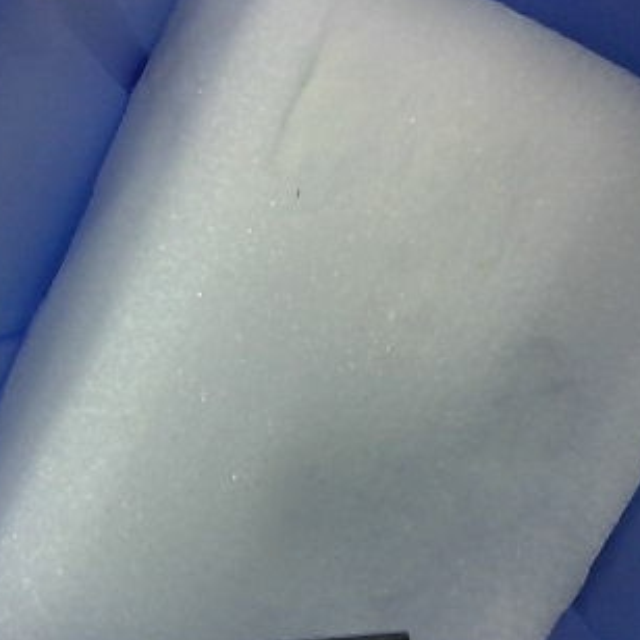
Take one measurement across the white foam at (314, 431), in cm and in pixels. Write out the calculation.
Actual size ≈ 16.5 cm
Endpoints: (48, 298), (587, 568)
Size in the image = √((587 - 48)² + (568 - 298)²) = 603 px
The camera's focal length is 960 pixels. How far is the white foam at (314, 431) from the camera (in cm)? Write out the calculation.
Distance = focal length × actual size / size in the image = 960 × 16.5 / 603 = 26.3 cm
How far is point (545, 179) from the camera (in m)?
0.255
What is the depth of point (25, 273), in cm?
24.1
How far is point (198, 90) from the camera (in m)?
0.255
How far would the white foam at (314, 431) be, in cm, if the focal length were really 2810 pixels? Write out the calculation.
Distance = focal length × actual size / size in the image = 2810 × 16.5 / 603 = 76.9 cm
